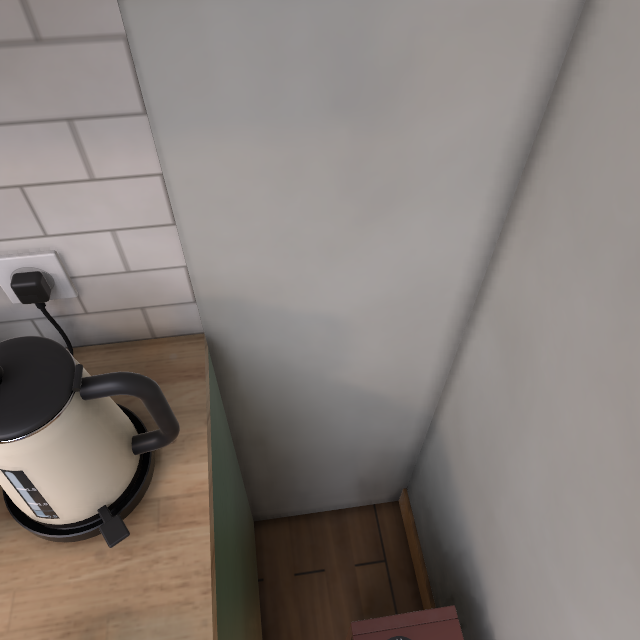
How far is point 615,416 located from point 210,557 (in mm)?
473

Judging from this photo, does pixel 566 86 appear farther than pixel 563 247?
No

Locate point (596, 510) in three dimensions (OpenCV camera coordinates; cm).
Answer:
(30.2, 20.8, 61.4)

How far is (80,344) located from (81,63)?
0.444 metres

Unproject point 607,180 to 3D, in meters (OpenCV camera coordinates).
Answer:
(0.273, -0.132, 0.532)

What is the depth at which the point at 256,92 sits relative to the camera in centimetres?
56.1

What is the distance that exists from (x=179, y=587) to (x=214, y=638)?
6.7 centimetres

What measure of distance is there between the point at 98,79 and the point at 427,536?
123.1 centimetres

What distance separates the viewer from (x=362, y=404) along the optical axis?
112.1 cm

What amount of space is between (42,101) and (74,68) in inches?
1.95

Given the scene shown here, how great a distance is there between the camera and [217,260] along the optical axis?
74.0 cm

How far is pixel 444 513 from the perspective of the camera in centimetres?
120.5

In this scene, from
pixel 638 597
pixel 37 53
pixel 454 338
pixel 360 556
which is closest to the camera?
pixel 37 53

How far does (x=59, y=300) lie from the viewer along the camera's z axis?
754 mm

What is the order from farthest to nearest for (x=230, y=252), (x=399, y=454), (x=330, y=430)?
(x=399, y=454) > (x=330, y=430) > (x=230, y=252)

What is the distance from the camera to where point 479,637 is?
1062 mm

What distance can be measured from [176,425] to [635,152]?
54.5cm

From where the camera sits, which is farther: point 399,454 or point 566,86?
point 399,454

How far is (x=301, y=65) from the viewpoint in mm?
545

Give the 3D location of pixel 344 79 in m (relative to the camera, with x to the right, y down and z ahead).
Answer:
(0.025, -0.241, 0.563)

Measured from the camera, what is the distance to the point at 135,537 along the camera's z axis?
674 mm

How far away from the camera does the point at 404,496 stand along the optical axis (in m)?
1.534

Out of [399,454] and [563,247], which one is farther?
[399,454]
